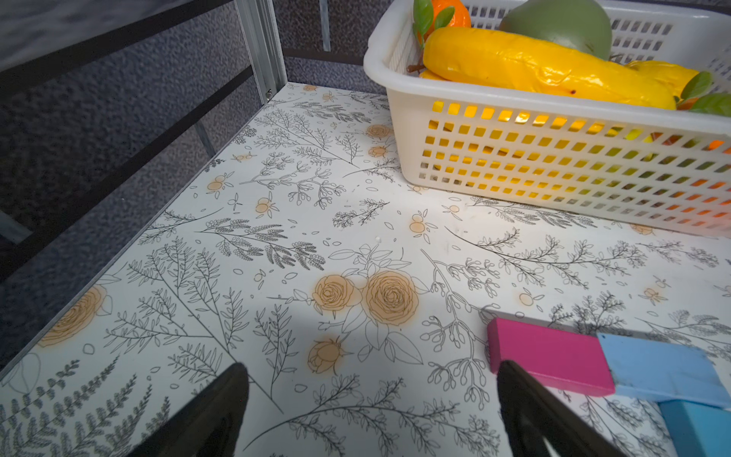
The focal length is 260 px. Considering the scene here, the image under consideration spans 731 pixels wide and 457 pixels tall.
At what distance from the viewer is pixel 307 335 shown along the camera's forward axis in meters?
0.165

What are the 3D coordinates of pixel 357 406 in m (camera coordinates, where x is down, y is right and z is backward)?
(0.093, -0.007, -0.142)

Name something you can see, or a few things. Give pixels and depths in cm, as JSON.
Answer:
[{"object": "magenta block", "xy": [549, 360], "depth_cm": 14.6}]

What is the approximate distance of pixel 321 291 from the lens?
18.3cm

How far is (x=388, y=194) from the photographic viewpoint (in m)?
0.245

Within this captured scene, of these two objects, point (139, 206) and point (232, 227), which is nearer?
point (232, 227)

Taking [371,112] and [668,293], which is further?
[371,112]

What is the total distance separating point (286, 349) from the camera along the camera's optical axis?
159 mm

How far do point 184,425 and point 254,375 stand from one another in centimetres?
9.5

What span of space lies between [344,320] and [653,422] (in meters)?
0.183

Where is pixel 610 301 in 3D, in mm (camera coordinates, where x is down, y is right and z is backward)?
(50, 173, -184)

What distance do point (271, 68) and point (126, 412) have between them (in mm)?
415

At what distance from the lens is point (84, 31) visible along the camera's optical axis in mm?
200

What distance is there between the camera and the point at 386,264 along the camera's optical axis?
19.8cm

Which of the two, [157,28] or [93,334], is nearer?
[93,334]

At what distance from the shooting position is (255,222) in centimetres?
22.1

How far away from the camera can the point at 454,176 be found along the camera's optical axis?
21.9 cm

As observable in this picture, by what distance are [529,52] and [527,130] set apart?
4.9cm
